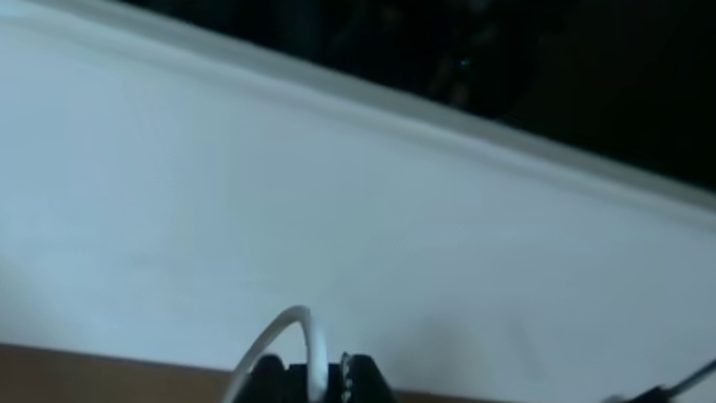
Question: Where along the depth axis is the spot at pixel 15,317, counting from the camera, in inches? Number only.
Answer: 23.2

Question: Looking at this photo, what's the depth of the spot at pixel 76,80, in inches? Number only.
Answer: 18.3

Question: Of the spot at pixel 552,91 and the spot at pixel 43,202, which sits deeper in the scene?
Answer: spot at pixel 552,91

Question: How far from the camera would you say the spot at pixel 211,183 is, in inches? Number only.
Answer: 21.8

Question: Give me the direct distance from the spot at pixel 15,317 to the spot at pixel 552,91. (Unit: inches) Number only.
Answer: 24.5

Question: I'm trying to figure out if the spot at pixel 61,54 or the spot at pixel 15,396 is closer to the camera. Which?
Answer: spot at pixel 61,54

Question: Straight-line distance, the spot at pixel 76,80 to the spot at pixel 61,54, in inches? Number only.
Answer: 0.9

